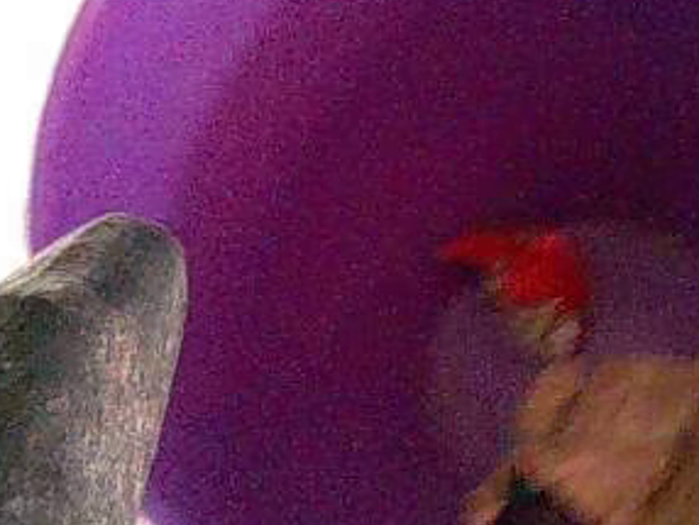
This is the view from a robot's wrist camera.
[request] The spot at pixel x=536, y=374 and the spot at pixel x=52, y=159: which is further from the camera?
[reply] The spot at pixel x=536, y=374
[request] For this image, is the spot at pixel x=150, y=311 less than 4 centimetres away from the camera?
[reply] No
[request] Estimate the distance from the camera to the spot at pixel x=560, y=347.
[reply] 50.4 centimetres
